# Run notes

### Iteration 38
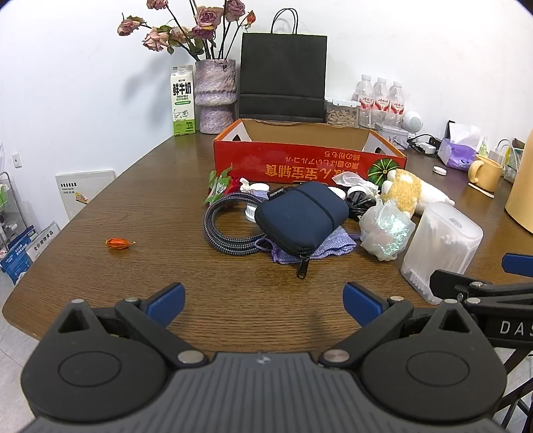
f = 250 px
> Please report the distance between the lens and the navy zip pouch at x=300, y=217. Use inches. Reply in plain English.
Its depth is about 9.9 in.

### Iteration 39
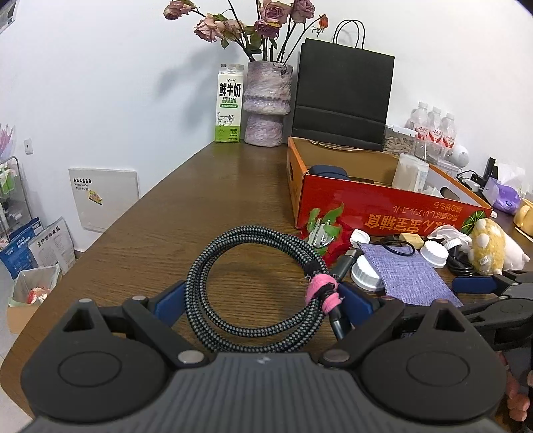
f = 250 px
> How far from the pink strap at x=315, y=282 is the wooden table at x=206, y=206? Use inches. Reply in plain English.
They're about 9.5 in apart.
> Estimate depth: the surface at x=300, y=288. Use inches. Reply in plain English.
Maybe 8.8 in.
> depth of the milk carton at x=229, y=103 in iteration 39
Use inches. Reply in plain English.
Roughly 25.5 in from the viewpoint.
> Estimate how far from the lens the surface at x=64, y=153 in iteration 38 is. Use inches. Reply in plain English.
Its depth is about 35.2 in.

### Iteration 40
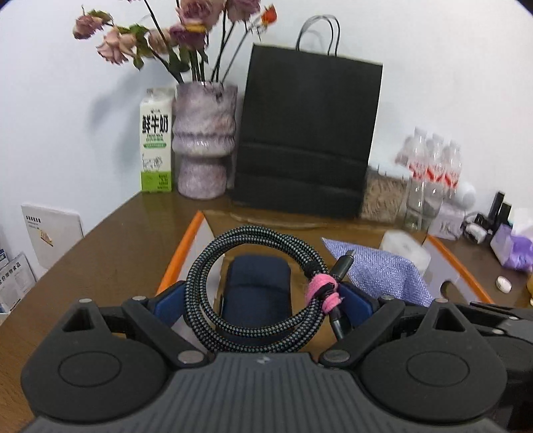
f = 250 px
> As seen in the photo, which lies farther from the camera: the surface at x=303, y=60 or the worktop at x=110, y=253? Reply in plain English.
The surface at x=303, y=60.
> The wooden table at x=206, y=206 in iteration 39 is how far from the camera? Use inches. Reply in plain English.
Around 13.6 in.

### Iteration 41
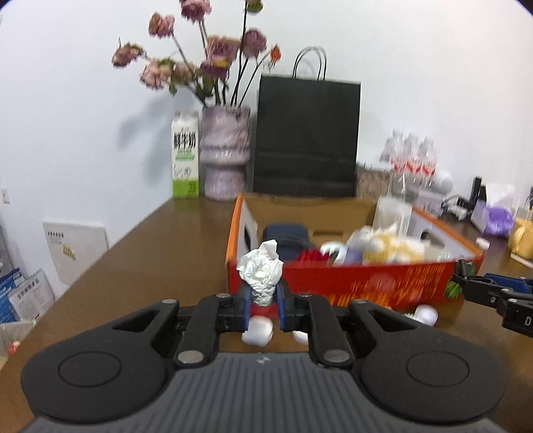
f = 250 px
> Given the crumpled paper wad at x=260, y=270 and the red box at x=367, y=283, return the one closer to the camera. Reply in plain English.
The crumpled paper wad is closer to the camera.
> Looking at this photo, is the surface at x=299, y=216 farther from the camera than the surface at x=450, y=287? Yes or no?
Yes.

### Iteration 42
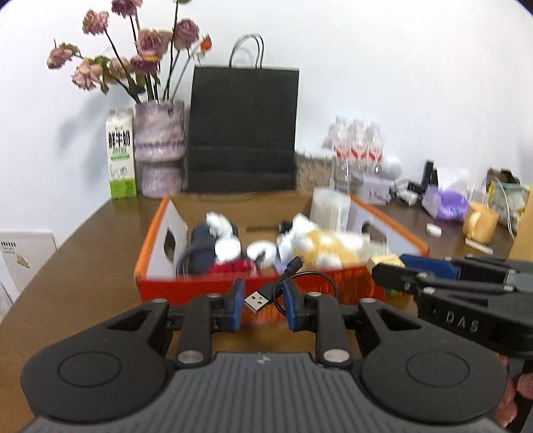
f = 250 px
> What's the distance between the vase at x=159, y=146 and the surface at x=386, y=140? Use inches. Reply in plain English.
Best guess: 27.5 in.
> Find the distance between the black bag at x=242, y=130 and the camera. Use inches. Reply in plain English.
22.3 in.
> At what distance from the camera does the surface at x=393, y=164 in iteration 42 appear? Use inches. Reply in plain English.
Approximately 27.8 in.
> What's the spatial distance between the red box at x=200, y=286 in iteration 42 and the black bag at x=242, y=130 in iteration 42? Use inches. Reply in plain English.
Roughly 18.0 in in a straight line.
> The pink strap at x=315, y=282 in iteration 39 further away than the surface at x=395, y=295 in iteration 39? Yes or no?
No.
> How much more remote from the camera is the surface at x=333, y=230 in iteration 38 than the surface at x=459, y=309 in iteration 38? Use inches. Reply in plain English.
The surface at x=333, y=230 in iteration 38 is 8.4 in farther back.
